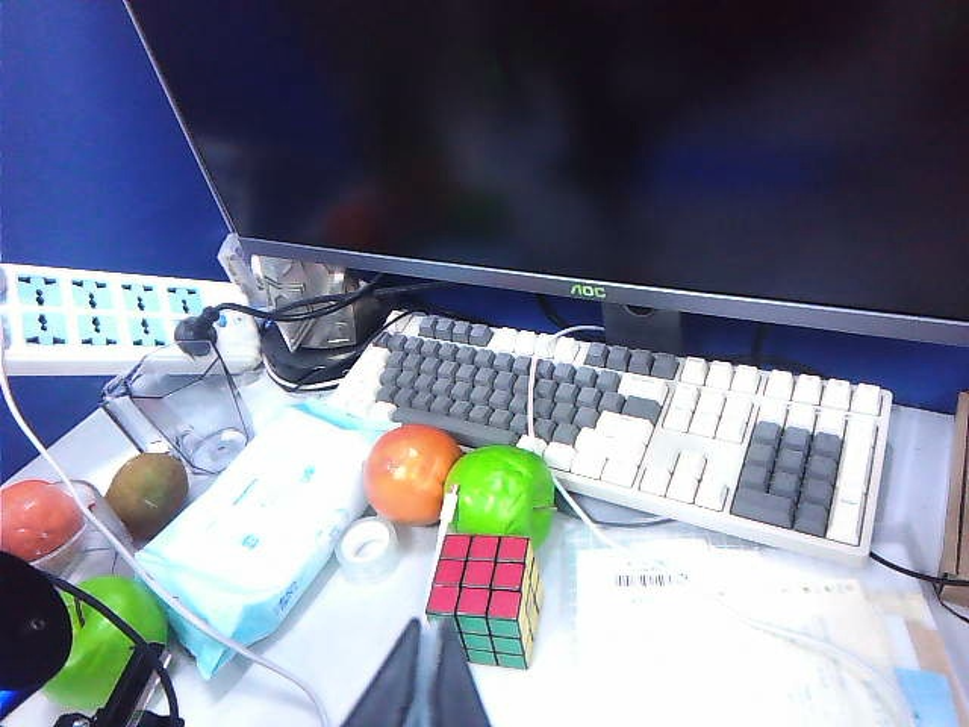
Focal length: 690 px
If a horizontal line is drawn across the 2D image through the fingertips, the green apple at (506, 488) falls above it.
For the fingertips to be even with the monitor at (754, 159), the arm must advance 28 cm.
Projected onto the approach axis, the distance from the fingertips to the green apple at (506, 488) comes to 29 cm.
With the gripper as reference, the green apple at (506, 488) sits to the right.
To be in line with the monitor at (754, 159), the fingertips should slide 13 cm right.
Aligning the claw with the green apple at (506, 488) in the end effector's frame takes 1 cm right and 23 cm down.
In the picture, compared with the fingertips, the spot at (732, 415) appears higher.
